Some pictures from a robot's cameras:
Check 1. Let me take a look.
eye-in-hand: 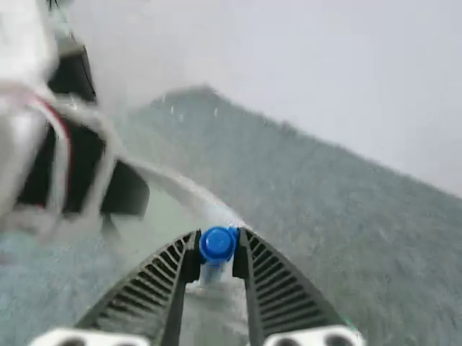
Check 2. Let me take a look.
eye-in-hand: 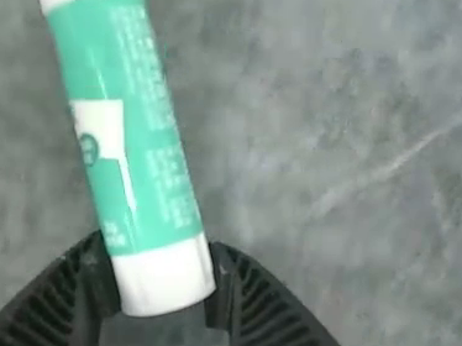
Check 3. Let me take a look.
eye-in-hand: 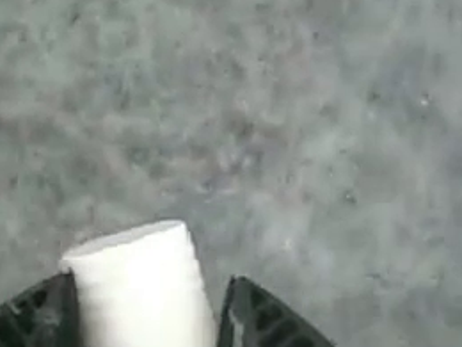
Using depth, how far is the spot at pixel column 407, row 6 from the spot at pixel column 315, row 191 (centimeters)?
4 centimeters

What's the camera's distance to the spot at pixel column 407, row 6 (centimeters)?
15 centimeters

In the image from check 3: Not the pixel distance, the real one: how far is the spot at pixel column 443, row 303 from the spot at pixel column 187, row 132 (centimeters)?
6 centimeters

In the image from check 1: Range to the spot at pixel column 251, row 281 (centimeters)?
10 centimeters

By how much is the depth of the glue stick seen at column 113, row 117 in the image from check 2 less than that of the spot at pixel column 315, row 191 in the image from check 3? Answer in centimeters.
4 centimeters

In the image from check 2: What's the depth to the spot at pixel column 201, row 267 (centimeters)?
11 centimeters

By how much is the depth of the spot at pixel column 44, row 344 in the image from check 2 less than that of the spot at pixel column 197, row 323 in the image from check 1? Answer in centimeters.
22 centimeters

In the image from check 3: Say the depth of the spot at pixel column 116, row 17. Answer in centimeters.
13 centimeters

